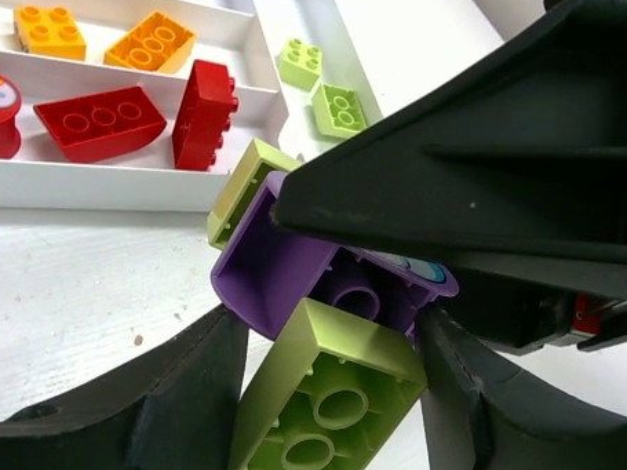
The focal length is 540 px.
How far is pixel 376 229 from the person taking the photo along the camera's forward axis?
11.4cm

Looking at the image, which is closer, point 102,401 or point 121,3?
point 102,401

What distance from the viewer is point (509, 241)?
0.341ft

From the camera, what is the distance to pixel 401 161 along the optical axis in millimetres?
119

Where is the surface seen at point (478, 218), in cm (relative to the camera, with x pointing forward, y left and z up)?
(11.2, -3.5, 0.3)

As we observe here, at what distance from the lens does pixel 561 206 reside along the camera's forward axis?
111 mm

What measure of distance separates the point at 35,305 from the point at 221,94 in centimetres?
14.4

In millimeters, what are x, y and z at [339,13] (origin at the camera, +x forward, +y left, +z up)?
(463, -23, 188)

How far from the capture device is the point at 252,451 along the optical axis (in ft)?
0.412

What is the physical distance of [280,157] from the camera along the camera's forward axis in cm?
16.3

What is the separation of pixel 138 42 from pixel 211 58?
0.212ft

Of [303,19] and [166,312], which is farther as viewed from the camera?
[303,19]

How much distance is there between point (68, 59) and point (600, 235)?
1.003ft

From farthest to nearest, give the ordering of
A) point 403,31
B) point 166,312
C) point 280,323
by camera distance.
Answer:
point 403,31, point 166,312, point 280,323

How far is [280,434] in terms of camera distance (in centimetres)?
12.8

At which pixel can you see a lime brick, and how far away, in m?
(323, 419), 0.124 m

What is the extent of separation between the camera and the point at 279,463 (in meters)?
0.133

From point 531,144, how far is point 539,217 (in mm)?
17
